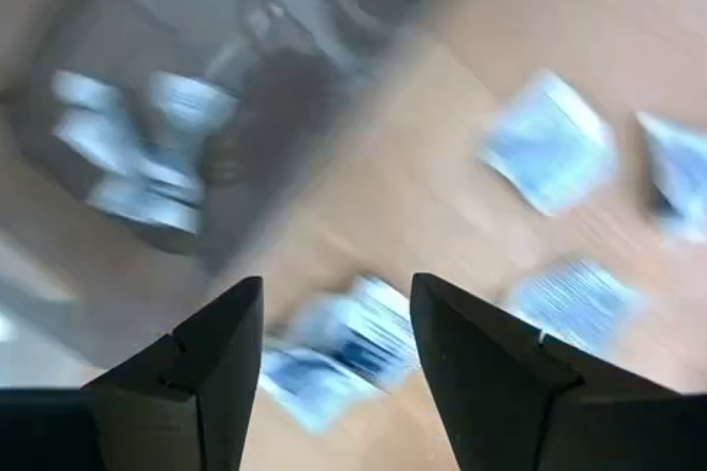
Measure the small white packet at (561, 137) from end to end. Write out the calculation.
True size ≈ 4.6 cm
Edge pixels: (514, 185), (591, 108)
Size in pixels = √((591 - 514)² + (185 - 108)²) = 109 px
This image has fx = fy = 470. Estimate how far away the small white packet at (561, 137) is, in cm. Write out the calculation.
Distance = focal length × true size / size in pixels = 470 × 4.6 / 109 = 19.8 cm
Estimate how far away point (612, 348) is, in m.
0.23
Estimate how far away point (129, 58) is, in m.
0.21
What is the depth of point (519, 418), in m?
0.06
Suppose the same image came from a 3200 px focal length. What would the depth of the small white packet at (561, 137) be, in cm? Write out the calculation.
Distance = focal length × true size / size in pixels = 3200 × 4.6 / 109 = 135.0 cm
